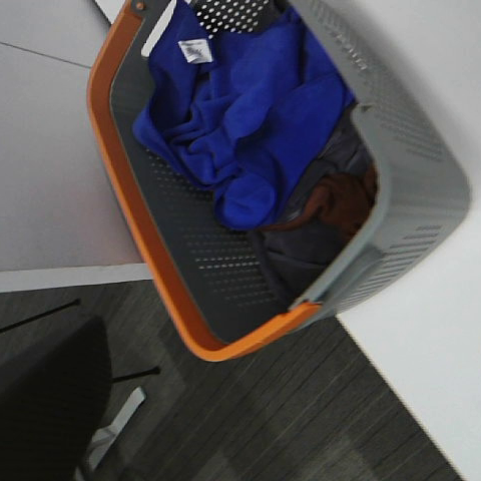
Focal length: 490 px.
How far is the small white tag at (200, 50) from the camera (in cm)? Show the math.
True size ≈ 3.0 cm
Edges: (184, 53), (209, 49)
Size in the image = √((209 − 184)² + (53 − 49)²) = 25 px
Distance = focal length × true size ÷ size in the image = 490 × 3.0 ÷ 25 = 58.8 cm
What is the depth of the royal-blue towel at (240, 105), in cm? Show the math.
True size ≈ 23.2 cm
Edges: (153, 49), (316, 154)
Size in the image = √((316 − 153)² + (154 − 49)²) = 194 px
Distance = focal length × true size ÷ size in the image = 490 × 23.2 ÷ 194 = 58.6 cm
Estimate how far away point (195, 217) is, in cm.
56.7
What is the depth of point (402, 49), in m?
0.54
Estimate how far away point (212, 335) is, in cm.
46.0
